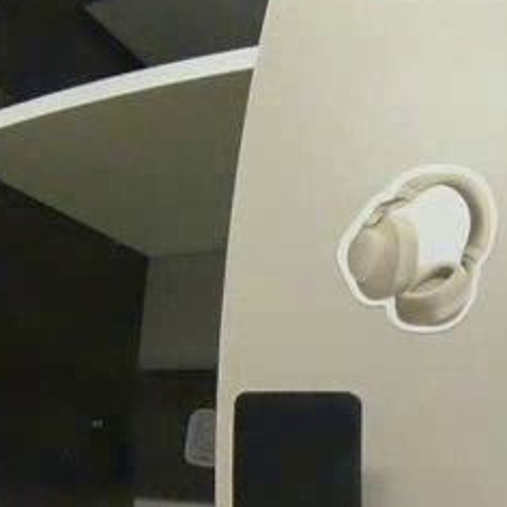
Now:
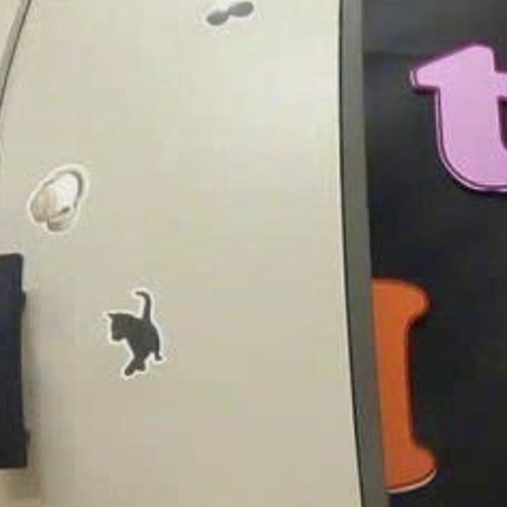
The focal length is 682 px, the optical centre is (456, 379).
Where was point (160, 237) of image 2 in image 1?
out of view
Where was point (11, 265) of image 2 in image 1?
[340, 402]
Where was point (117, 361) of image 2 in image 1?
out of view
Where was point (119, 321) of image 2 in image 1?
out of view
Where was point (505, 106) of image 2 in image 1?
out of view
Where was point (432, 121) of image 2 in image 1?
out of view
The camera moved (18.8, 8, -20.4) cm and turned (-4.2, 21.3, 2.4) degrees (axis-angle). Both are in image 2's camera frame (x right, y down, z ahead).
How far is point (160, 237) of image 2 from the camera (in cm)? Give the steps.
In image 1: out of view, so can't triangulate
Depth by eye ≈ 41.3 cm
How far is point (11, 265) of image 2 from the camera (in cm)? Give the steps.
In image 1: (340, 402)
Lens distortion: too large to triangulate
Depth by eye ≈ 36.5 cm
